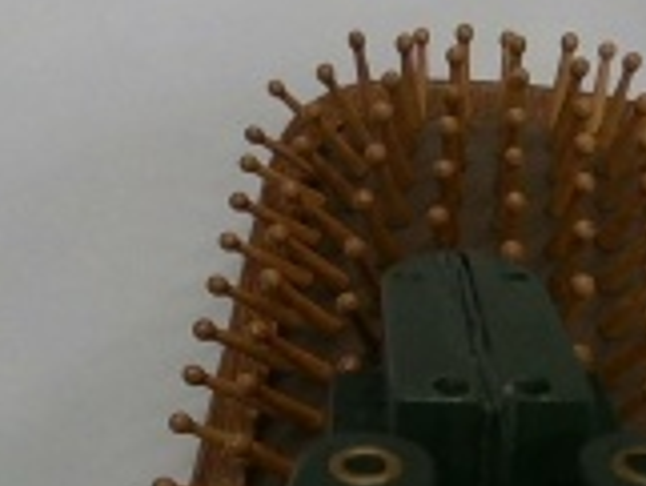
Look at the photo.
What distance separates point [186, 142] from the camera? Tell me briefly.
Depth: 7.1 in.
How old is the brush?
Can't tell from a photo.
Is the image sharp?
No, it looks rather soft and low in resolution.
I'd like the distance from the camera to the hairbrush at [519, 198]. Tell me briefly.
Somewhere near 5.0 in.
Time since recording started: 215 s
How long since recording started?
It has been 215 seconds since recording started.
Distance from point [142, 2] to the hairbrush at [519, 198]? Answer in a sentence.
They're about 4.5 in apart.
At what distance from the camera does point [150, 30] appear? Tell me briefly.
7.8 in or so.
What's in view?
A wooden hairbrush with ball-tipped bristles on a pale surface, and the dark green gripper in front of it.
